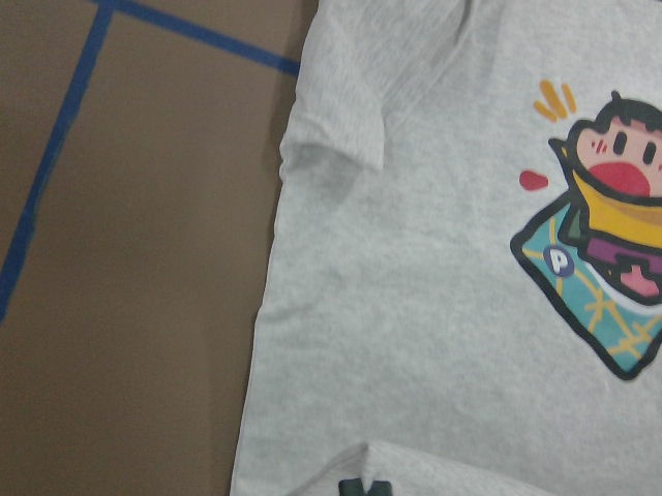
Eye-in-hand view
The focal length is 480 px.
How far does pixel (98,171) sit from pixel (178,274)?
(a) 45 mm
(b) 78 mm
b
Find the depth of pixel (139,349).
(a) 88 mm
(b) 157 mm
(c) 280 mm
c
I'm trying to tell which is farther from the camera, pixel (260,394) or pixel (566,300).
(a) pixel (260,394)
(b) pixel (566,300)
b
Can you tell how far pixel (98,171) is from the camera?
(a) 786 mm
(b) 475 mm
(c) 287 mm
c
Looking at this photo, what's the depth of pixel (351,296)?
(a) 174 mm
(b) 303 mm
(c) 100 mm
b
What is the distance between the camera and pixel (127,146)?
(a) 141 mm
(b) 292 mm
b
